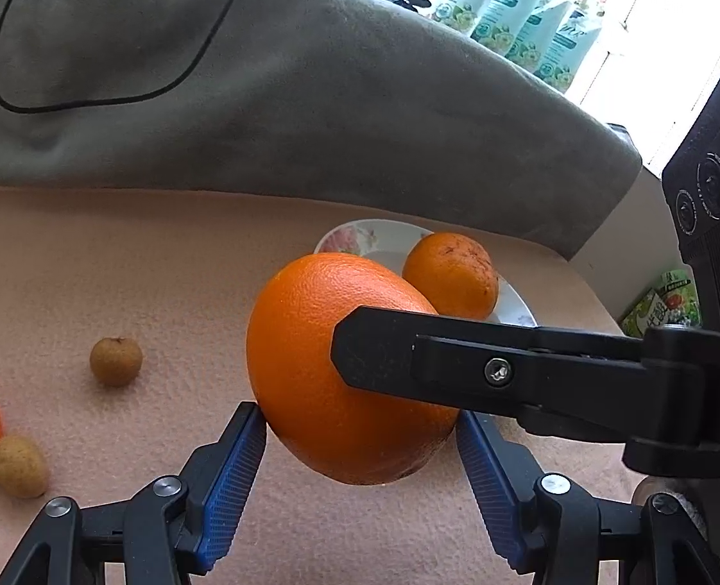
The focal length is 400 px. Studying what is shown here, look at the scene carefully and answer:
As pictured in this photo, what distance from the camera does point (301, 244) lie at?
29.6 centimetres

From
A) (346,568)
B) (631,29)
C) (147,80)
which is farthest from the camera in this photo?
(631,29)

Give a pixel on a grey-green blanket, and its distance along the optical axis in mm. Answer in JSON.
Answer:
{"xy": [241, 92], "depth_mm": 227}

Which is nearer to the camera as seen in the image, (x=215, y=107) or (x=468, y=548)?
(x=468, y=548)

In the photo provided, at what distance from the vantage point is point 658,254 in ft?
1.941

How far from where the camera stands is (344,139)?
0.932 feet

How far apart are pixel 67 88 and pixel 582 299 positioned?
1.782 ft

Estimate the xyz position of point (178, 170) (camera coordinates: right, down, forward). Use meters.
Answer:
(-0.131, -0.089, 0.254)

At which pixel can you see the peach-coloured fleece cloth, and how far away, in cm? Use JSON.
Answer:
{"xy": [49, 278], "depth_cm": 18.9}

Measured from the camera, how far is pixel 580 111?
0.332 m

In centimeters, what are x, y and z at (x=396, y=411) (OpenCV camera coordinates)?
(0.9, 2.9, 9.2)

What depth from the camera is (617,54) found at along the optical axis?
40.97 inches

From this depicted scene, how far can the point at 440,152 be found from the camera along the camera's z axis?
32.4 centimetres

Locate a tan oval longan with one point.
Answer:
(20, 467)

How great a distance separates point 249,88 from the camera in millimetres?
227

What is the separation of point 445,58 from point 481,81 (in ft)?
0.135

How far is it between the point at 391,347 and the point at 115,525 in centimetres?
7.3

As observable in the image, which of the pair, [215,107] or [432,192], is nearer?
[215,107]

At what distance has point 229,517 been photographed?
77 mm
